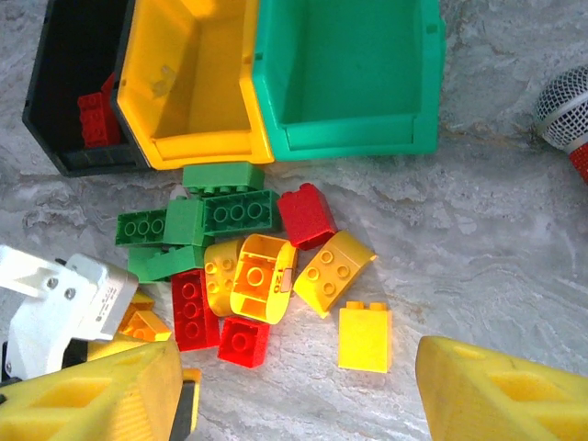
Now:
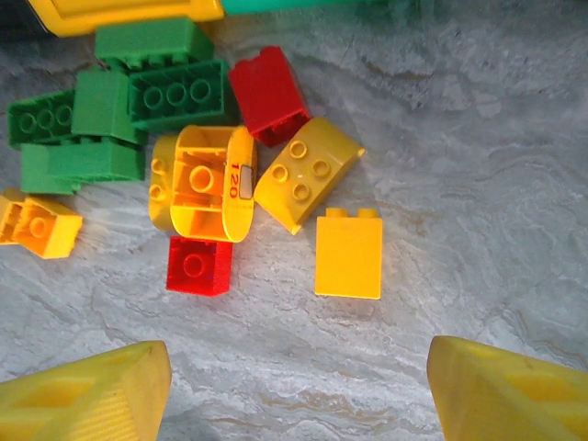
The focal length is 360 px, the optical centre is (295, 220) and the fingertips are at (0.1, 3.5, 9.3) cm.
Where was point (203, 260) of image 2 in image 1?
[247, 339]
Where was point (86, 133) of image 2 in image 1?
[175, 243]
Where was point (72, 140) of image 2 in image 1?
[162, 245]
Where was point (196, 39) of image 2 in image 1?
[253, 176]
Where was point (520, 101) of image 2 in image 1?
[490, 223]
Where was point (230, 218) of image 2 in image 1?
[271, 307]
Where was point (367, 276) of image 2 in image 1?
[379, 353]
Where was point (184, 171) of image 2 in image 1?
[243, 268]
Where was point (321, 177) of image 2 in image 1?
[343, 277]
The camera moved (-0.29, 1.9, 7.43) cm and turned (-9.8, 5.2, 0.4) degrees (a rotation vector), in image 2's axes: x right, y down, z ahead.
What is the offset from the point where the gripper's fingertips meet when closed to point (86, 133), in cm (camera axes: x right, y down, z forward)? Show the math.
In image 1: (175, 243)
Lens distortion: small
Corrected for the turn = (175, 243) rotated by (9.8, -5.2, -0.4) degrees = (137, 182)
Disparity in x = 137 - 86 = 51 px
Pixels from centre = 137 - 295 = -158 px
Depth = (focal length × move right - pixels from centre × move ahead) / disparity = (360 × (-0.29) - (-158) × 7.43) / 51 = (-104.4 - (-1173.94)) / 51 = 1069.54 / 51 = 21.0 cm
Right of the camera ≈ -12.3 cm
Down from the camera ≈ -5.2 cm
From the fingertips = (right, down, depth) - fingertips = (-12.3, -5.2, 21.0) - (0.1, 3.5, 9.3) = (-12.4, -8.7, 11.7) cm
If I closed now, would that point be between the fingertips? no
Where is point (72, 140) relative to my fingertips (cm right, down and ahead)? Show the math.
In image 1: (162, 245)
Lens distortion: small
Corrected for the turn = (162, 245) rotated by (9.8, -5.2, -0.4) degrees = (123, 184)
Disparity in x = 123 - 72 = 51 px
Pixels from centre = 123 - 295 = -172 px
Depth = (focal length × move right - pixels from centre × move ahead) / disparity = (360 × (-0.29) - (-172) × 7.43) / 51 = (-104.4 - (-1277.96)) / 51 = 1173.56 / 51 = 23.0 cm
Right of the camera ≈ -14.4 cm
Down from the camera ≈ -5.3 cm
From the fingertips = (right, down, depth) - fingertips = (-14.4, -5.3, 23.0) - (0.1, 3.5, 9.3) = (-14.5, -8.8, 13.7) cm
If I closed now, would that point be between the fingertips? no
